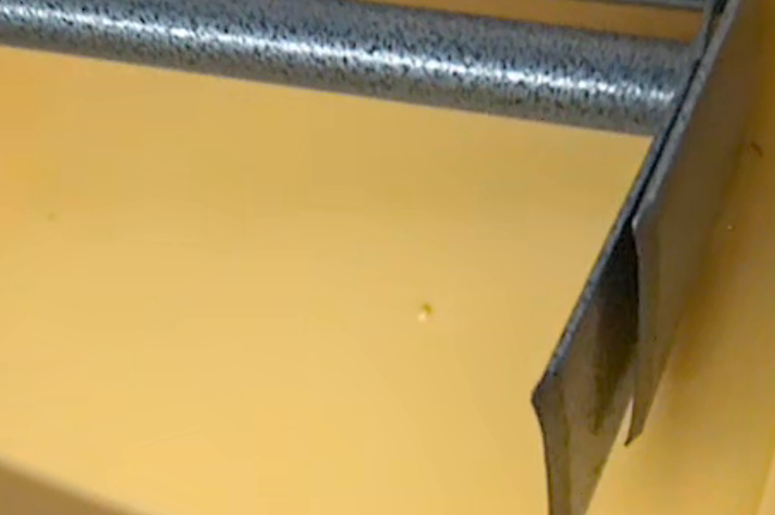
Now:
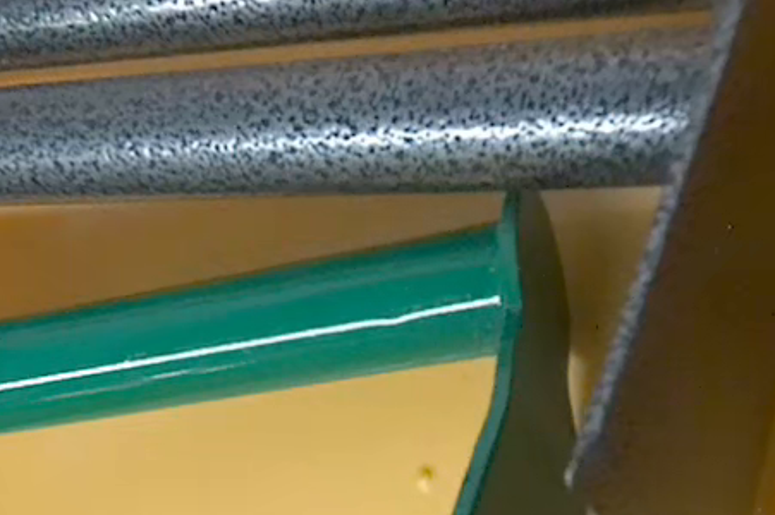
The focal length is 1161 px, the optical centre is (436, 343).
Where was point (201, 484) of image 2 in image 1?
[227, 302]
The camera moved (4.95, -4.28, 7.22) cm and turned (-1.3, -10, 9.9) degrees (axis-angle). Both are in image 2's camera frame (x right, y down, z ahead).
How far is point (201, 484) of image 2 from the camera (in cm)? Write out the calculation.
Same point in image 1: (227, 302)
Lens distortion: small, but non-square pixels can throw off triangulation
Depth ~ 26.2 cm
